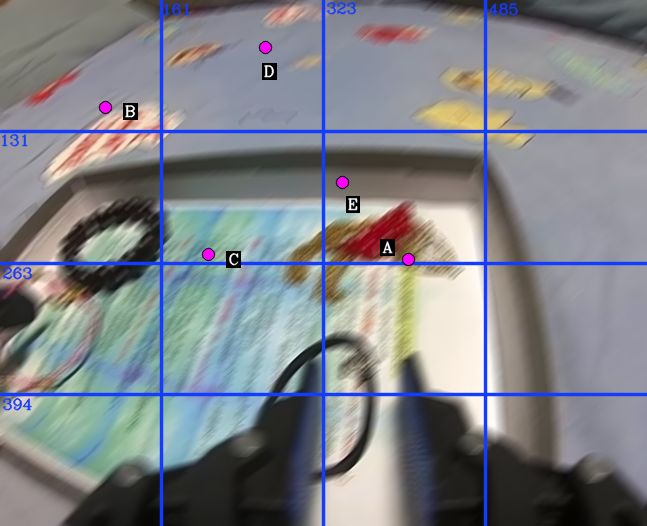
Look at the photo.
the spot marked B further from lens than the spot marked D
no
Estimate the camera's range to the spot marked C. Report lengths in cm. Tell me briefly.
Somewhere near 21.3 centimeters.
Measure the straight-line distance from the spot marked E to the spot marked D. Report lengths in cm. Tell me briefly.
I'd say 46.0 centimeters.
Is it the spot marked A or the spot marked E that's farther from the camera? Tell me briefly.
The spot marked E is further.
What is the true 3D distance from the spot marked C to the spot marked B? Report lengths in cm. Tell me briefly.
39.5 centimeters
